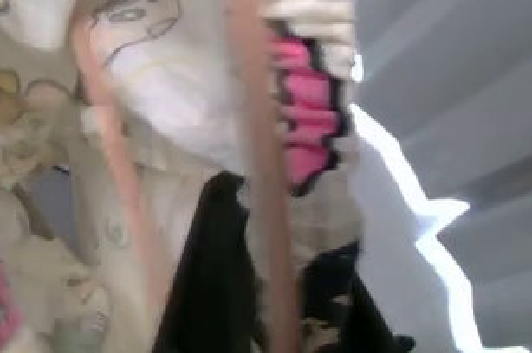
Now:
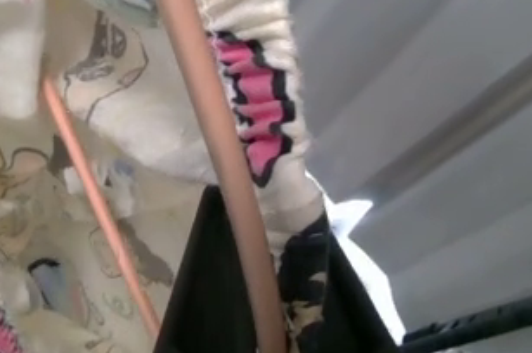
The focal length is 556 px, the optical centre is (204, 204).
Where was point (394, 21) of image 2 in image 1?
out of view
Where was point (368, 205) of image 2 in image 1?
[464, 207]
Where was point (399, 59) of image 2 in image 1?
out of view
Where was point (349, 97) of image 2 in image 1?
[467, 91]
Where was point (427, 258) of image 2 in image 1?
[519, 277]
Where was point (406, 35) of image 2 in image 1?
out of view
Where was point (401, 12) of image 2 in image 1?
out of view
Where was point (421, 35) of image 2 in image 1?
out of view
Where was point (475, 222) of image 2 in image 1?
out of view
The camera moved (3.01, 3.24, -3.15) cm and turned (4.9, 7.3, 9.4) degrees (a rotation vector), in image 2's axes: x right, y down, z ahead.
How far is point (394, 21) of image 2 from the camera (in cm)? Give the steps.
Match in image 1: out of view, so can't triangulate
Depth ≈ 104.5 cm
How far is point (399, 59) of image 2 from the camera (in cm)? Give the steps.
Match in image 1: out of view, so can't triangulate
Depth ≈ 106.6 cm
